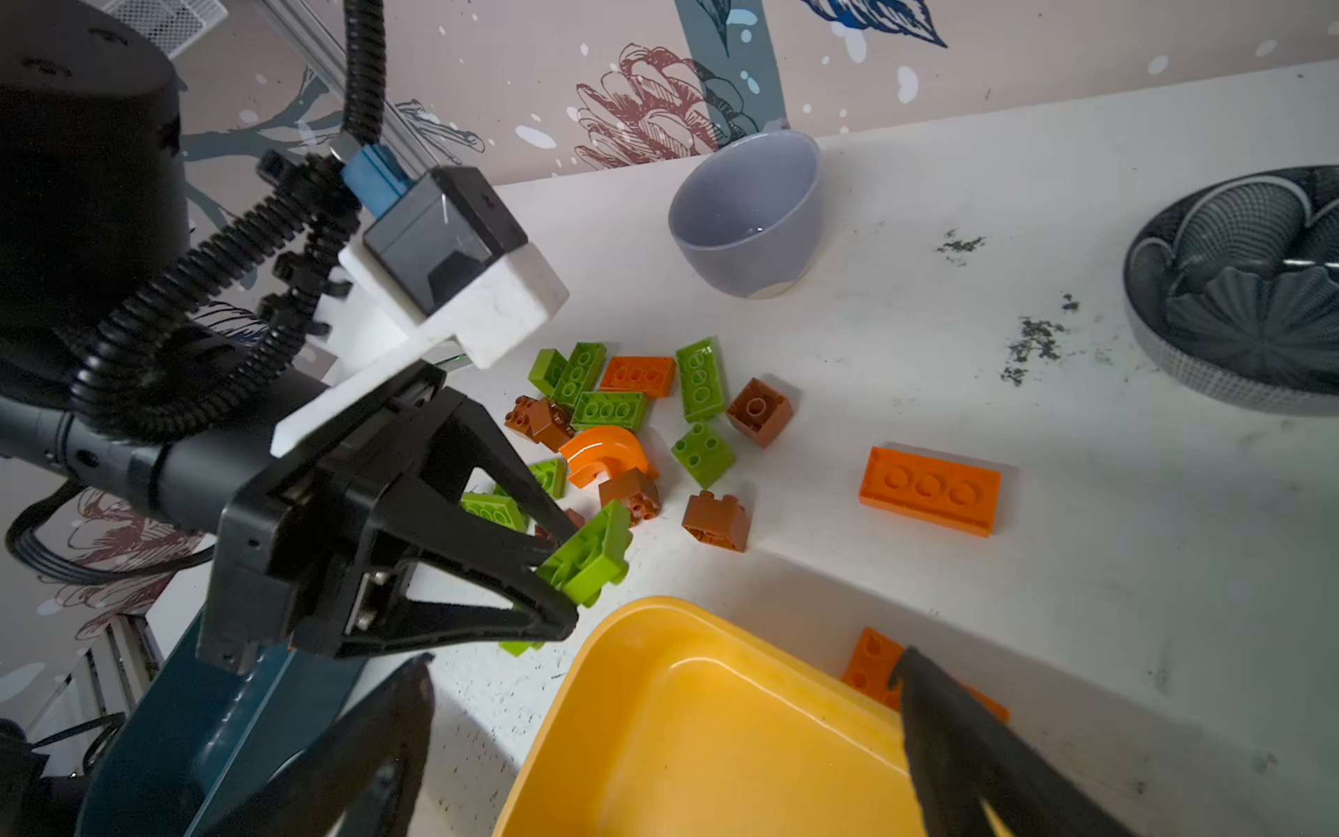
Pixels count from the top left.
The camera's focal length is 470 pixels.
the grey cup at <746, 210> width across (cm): 11.7
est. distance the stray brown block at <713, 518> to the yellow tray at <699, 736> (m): 0.107
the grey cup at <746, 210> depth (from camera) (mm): 402
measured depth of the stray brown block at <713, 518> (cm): 27.9
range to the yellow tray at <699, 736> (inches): 9.8
